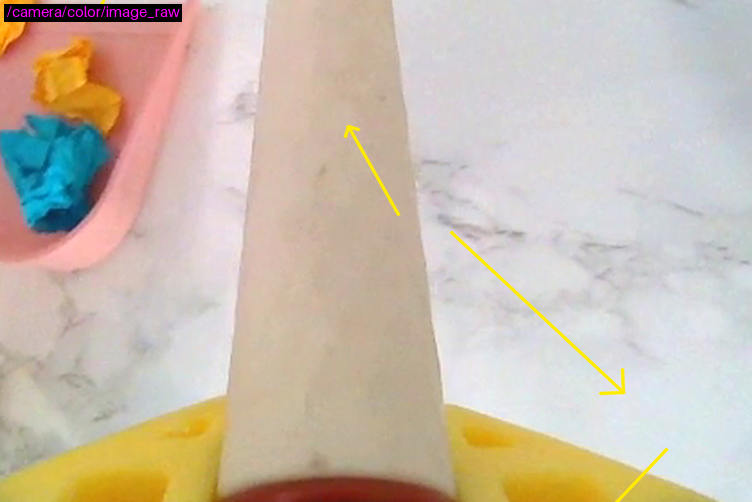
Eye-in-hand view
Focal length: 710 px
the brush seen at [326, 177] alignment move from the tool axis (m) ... left 0.00, up 0.03
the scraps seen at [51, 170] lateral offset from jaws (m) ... left 0.11
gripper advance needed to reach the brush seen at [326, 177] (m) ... 0.01
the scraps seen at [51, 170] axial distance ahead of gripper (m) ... 0.18
